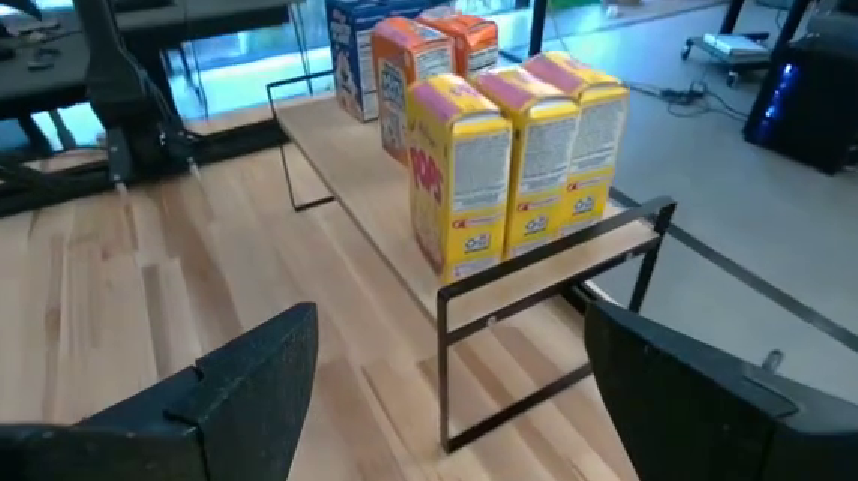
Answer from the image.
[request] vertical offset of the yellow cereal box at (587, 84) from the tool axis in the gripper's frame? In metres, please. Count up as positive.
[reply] 0.039
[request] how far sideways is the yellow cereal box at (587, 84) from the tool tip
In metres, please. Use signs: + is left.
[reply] -0.098
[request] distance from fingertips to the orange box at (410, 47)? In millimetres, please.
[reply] 328
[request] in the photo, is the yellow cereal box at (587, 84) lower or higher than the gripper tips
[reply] higher
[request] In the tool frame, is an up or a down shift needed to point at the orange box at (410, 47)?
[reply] up
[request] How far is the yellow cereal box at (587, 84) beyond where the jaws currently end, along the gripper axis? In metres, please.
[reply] 0.216
